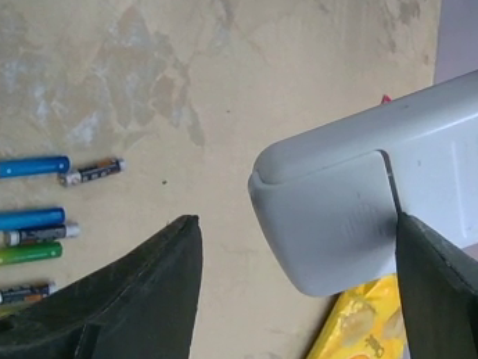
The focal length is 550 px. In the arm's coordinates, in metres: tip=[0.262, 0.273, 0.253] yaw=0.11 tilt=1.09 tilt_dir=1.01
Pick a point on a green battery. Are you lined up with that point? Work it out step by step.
Green battery: pixel (40, 251)
Where the gripper would land if lowered vertically: (298, 225)
Offset right in the picture ~ 0.033 m (measured in the arm's xy plane; from this camera angle, the point appears left of the landing spot)
Offset up in the picture ~ -0.057 m
Picture right, in the arm's axes = (cos(yaw), sin(yaw)) = (cos(0.11), sin(0.11)) = (0.994, 0.110)
Picture up, in the arm's axes = (-sin(yaw), cos(yaw)) = (-0.110, 0.994)
Move = offset right * picture right + offset up * picture up = 0.033 * (0.994, 0.110) + (-0.057) * (-0.110, 0.994) = (0.039, -0.053) m
New position = tip + move = (0.262, 0.273) + (0.039, -0.053) = (0.301, 0.220) m
Length of the move = sqrt(0.039**2 + (-0.053)**2) = 0.066 m
Lined up (within 0.02 m)? 0.066 >= 0.02, so no
